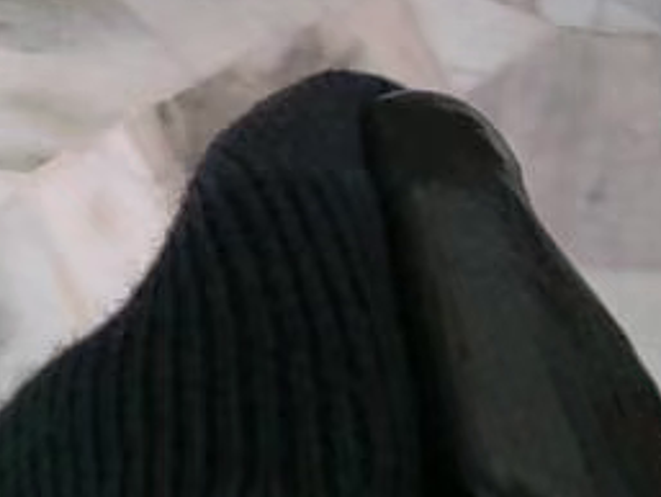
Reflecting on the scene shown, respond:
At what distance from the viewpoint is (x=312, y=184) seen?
0.07m

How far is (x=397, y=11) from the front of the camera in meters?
1.14

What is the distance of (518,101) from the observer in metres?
1.11

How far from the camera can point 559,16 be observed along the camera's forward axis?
1178mm

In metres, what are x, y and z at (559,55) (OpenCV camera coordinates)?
(0.254, -0.215, 1.151)

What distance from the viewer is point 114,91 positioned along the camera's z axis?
3.397 ft

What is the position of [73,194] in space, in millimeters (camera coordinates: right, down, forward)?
(-243, -51, 975)

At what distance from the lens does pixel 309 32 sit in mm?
1110

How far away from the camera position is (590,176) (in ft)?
3.55

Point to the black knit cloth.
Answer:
[189,413]

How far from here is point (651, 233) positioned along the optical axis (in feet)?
3.48
